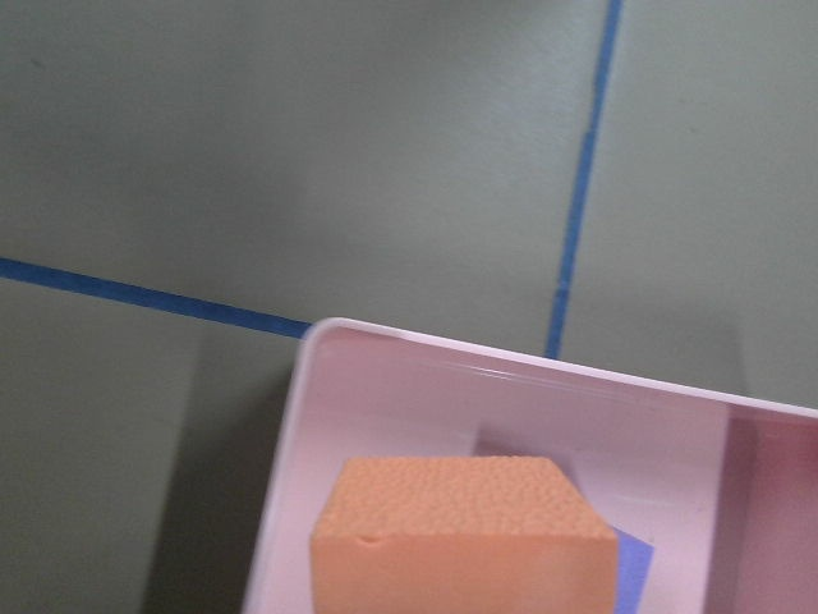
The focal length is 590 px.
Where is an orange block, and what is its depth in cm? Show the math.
Location: (460, 537)
Endpoints: (312, 535), (616, 535)
Size in the image = 616 - 312 = 304 px
True size ≈ 5.1 cm
Distance = focal length * true size / size in the image = 590 * 5.1 / 304 = 9.9 cm
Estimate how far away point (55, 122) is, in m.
0.319
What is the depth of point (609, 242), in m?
0.387
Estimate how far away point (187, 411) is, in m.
0.326
